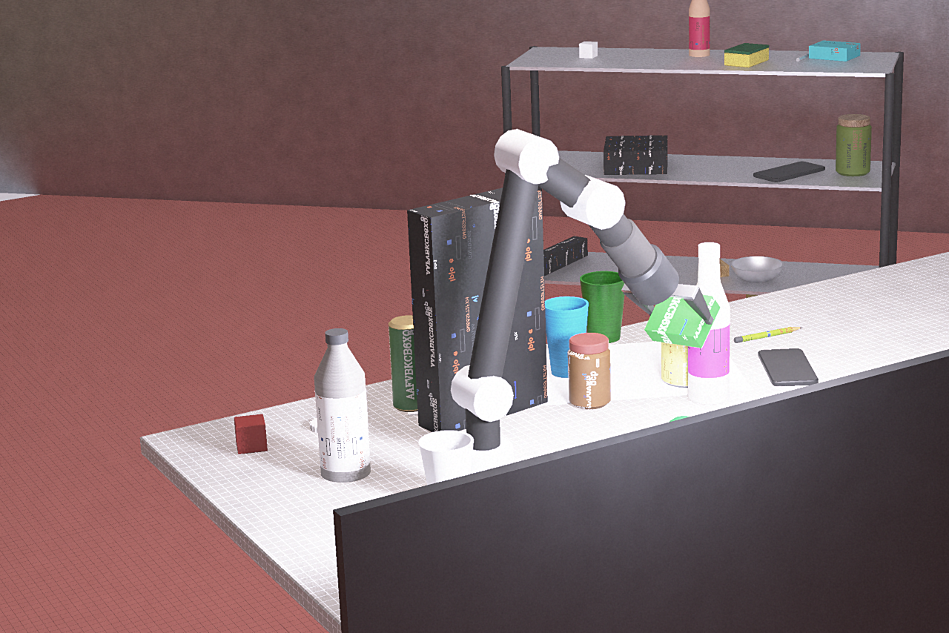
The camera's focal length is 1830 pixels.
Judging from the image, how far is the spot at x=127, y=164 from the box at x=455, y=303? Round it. 4.5 m
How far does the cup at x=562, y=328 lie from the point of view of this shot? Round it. 2.8 m
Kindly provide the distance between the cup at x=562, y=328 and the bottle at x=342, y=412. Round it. 0.5 m
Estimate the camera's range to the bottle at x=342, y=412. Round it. 2.4 m
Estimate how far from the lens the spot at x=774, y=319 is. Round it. 3.0 m
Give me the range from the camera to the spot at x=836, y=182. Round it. 3.8 m
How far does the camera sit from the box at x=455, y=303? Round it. 2.5 m
